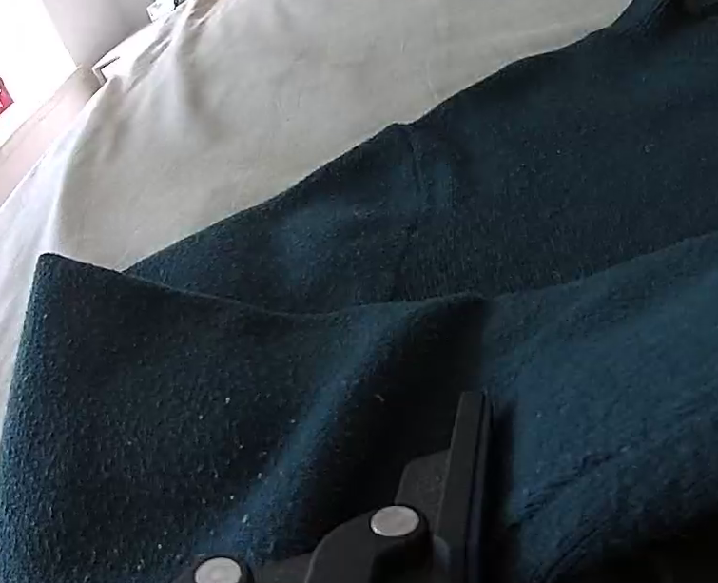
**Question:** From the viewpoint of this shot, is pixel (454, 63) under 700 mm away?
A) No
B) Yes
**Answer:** B

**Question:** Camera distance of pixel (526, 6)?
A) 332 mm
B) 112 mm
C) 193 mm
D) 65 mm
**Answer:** A

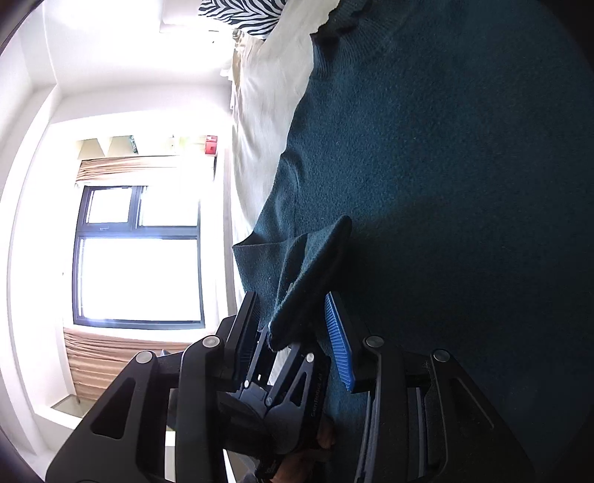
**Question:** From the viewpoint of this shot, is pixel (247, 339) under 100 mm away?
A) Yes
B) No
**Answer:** A

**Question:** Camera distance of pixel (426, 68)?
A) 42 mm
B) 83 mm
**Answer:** B

